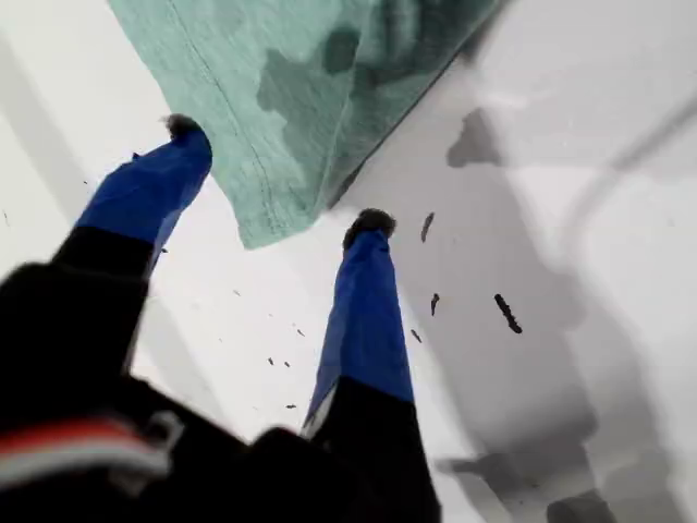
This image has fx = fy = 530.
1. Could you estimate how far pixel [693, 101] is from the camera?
Approx. 143 mm
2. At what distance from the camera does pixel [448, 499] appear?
Approx. 258 mm
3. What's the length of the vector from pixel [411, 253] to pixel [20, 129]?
Approx. 205 mm
